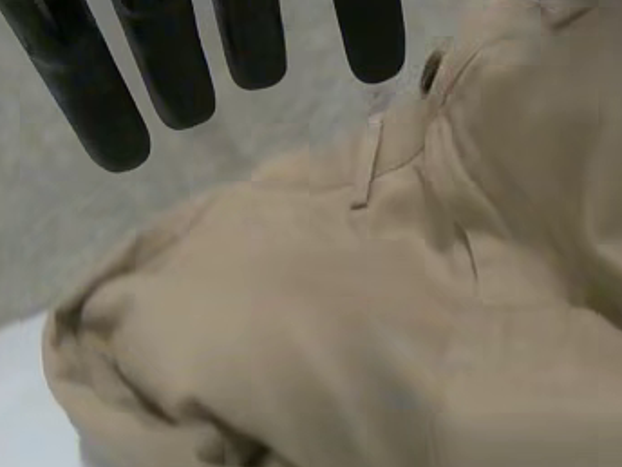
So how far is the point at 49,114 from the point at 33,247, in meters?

0.119 meters

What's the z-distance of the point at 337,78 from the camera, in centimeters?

72.6 centimeters

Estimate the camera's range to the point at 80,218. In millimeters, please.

670 millimeters

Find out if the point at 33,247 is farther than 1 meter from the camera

no

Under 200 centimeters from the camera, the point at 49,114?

yes

